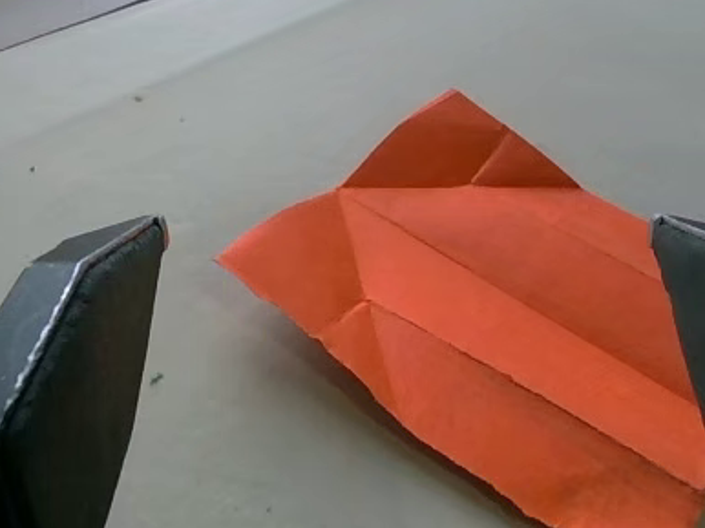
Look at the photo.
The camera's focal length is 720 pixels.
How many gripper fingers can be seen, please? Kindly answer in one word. Two
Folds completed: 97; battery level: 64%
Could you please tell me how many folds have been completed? 97 folds have been completed.
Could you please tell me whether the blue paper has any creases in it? The paper is actually orange rather than blue, and it does have several creases.
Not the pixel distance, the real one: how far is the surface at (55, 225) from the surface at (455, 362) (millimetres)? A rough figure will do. It's about 129 mm.
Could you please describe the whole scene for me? A creased orange sheet of paper, partly opened out, lies on a plain pale grey surface with a few dark specks on it. Two dark gripper fingers come into view, one at the left edge and one at the right.
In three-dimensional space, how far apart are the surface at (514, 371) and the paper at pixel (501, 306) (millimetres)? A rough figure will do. Around 23 mm.
